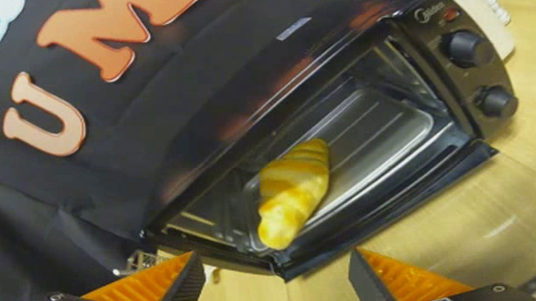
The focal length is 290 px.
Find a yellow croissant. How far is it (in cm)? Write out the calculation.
Location: (295, 190)
Edges: (260, 192), (325, 194)
Size in pixels = √((325 − 260)² + (194 − 192)²) = 65 px
Physical size ≈ 6.6 cm
Distance = focal length × physical size / size in pixels = 290 × 6.6 / 65 = 29.4 cm
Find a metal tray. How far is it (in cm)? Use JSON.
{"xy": [380, 139], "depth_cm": 26.2}
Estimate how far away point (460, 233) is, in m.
0.21
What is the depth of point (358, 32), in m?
0.16
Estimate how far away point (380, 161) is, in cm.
24.6
